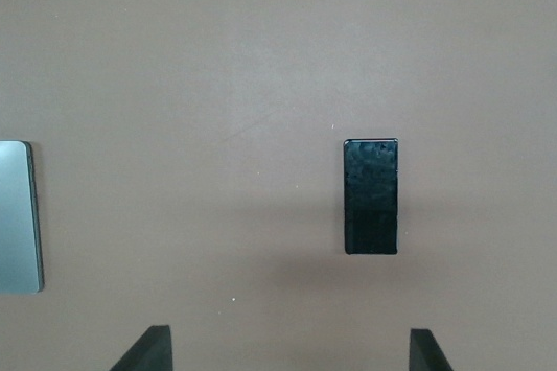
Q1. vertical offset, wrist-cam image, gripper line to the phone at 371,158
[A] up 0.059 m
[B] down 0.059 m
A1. A

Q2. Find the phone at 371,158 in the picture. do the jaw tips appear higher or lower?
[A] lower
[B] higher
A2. A

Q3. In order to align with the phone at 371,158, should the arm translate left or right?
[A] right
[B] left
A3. A

